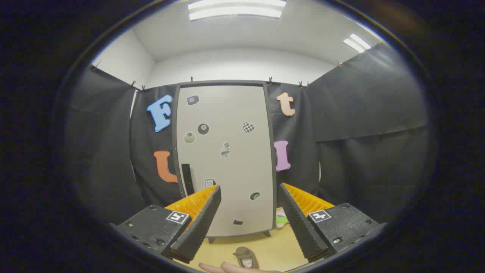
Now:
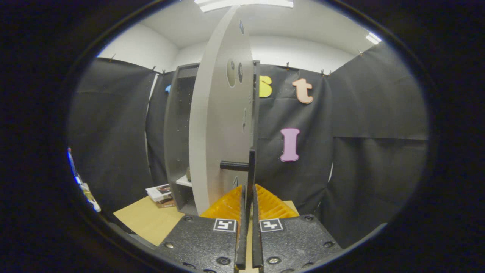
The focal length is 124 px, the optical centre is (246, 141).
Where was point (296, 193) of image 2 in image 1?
hidden
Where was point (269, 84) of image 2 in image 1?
hidden
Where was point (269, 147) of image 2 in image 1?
hidden
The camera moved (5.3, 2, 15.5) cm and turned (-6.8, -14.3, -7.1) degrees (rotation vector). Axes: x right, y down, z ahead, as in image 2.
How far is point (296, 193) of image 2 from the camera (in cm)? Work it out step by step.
Same point in image 1: hidden, so can't triangulate
Depth ≈ 106.1 cm
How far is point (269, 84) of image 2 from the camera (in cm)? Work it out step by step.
Same point in image 1: hidden, so can't triangulate
Depth ≈ 101.7 cm
